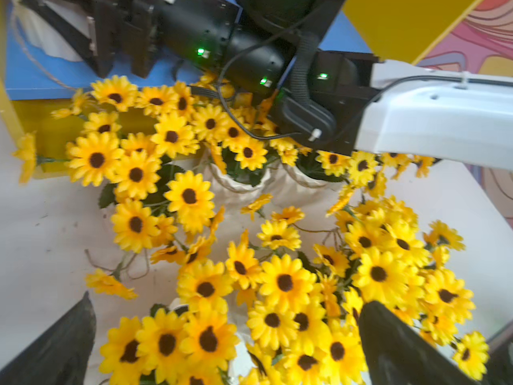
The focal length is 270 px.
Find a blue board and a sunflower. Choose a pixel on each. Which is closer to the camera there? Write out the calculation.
Blue board: pixel (27, 83), depth ~ 22.3 cm
Sunflower: pixel (96, 152), depth ~ 19.6 cm
Comparison: 19.6 < 22.3
Answer: sunflower
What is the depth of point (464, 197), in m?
0.556
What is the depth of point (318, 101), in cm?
21.1
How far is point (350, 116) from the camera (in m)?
0.207
